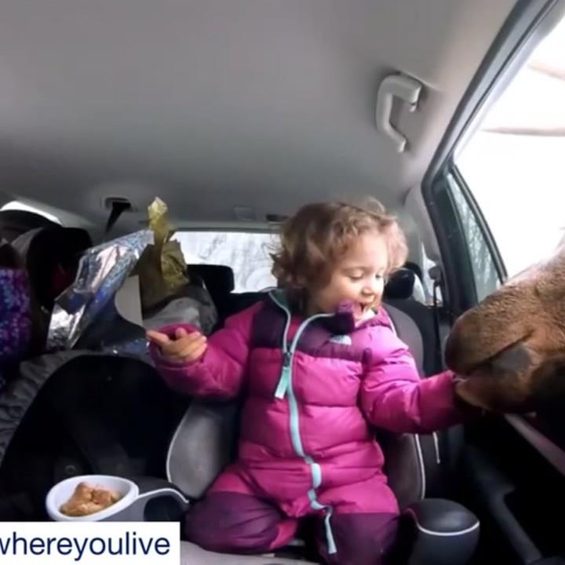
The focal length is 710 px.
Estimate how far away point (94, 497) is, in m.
1.090
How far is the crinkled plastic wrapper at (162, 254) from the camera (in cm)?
149.0
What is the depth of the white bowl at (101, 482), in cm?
111.4
